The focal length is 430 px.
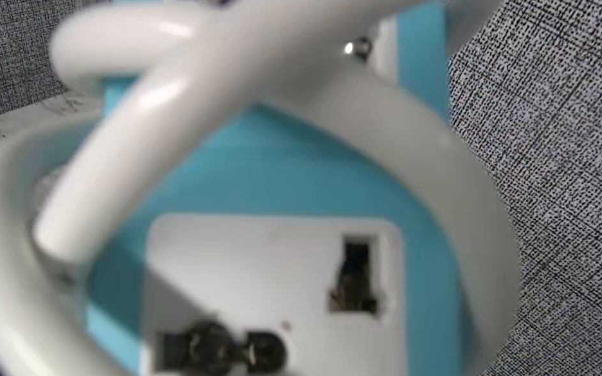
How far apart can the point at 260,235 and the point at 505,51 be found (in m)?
0.45

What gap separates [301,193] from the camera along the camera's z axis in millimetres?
61

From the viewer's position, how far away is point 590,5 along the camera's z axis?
395 mm

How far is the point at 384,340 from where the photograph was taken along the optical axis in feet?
0.19

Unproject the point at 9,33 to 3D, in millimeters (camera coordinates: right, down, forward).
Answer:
(-486, -235, 722)

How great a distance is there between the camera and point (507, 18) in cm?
43.8

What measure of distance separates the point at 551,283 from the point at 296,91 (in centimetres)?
49.7

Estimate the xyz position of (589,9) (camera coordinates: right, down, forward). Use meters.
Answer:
(0.234, -0.131, 0.397)

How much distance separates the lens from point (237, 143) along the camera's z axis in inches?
2.43

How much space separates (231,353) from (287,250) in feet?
0.05

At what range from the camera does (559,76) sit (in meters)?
0.42

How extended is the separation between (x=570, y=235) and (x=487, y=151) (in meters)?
0.11

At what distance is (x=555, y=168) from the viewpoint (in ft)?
1.45

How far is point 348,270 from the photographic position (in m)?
0.06

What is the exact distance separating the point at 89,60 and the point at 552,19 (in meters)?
0.45

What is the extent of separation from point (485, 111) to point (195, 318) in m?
0.47

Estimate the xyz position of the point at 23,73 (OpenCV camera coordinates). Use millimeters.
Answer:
(-494, -186, 762)

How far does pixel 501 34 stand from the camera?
44.5 centimetres
